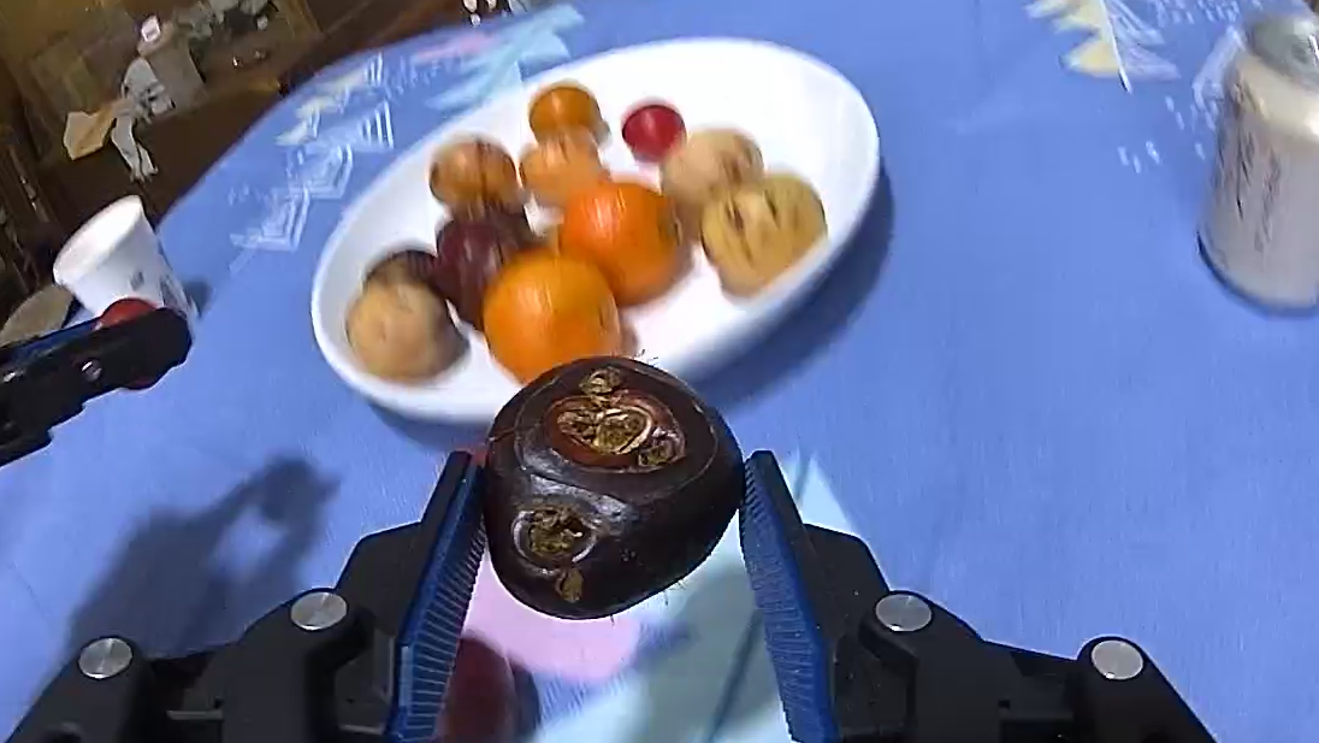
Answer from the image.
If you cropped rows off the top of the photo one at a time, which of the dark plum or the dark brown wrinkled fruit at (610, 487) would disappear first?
the dark brown wrinkled fruit
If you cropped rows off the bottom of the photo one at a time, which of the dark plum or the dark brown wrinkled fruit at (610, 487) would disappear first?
the dark plum
